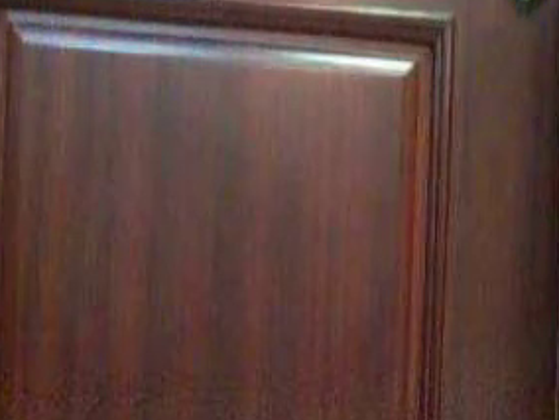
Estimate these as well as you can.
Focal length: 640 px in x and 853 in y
Prompt: So how far away from us is the point at [532, 328] in this picture, in inches?
Response: 23.8

Prompt: What's the camera's distance to the point at [467, 121], in inches?
Response: 24.2

Prompt: From the camera, how far is the point at [278, 288], in inches?
Response: 23.9

Prompt: Tell me the distance between the camera and the point at [495, 275]. I need it in inches.
Response: 23.9

Prompt: Can you tell how far the point at [50, 267] is from the camera, in inches?
Response: 23.7

Prompt: Tell me the distance between the camera and the point at [217, 217]. I need it in inches.
Response: 24.0

